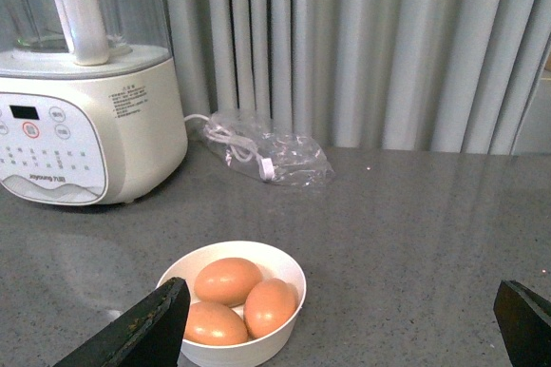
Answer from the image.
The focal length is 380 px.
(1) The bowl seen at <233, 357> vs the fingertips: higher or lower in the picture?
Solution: lower
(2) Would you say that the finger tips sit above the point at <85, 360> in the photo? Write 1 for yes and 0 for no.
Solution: 1
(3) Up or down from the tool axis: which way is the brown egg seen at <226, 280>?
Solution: down
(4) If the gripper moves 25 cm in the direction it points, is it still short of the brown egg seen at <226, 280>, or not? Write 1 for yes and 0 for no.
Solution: 0
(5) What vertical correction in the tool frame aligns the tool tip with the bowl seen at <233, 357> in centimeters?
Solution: down by 15.4 cm
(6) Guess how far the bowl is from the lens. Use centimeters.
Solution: around 26.2 cm
